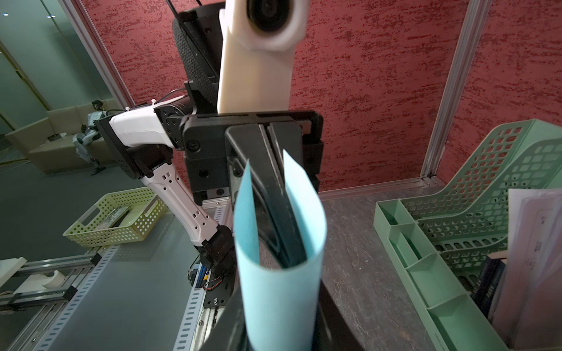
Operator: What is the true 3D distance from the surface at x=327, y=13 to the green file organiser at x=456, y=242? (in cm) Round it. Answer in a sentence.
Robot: I get 66 centimetres.
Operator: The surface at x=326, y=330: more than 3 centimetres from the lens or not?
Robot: yes
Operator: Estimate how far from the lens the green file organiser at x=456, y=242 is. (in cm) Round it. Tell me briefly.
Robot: 52 centimetres or so.
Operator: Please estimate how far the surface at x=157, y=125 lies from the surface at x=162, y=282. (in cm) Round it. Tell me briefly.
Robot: Somewhere around 50 centimetres.
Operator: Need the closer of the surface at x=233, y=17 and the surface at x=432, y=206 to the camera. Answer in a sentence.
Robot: The nearer one is the surface at x=233, y=17.
